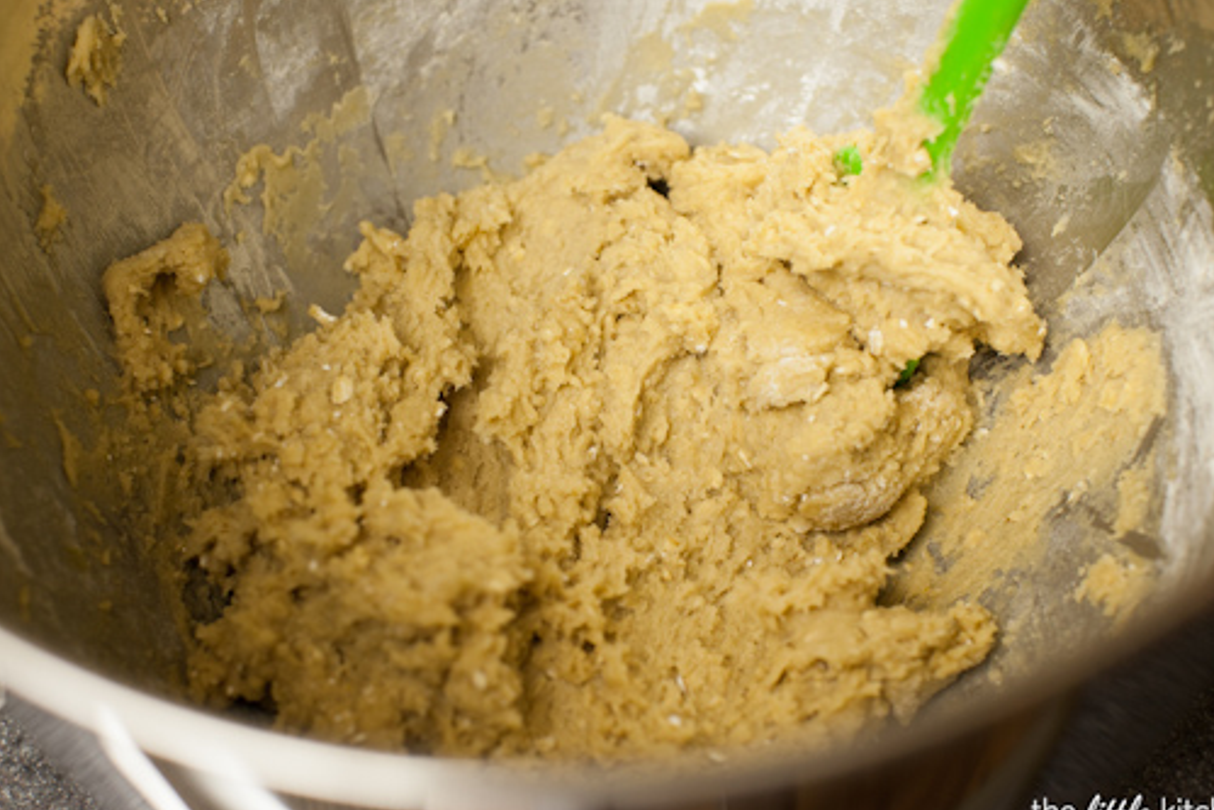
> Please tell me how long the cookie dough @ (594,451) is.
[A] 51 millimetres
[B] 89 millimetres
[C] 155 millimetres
[C]
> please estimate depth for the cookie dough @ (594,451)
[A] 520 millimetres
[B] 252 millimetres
[B]
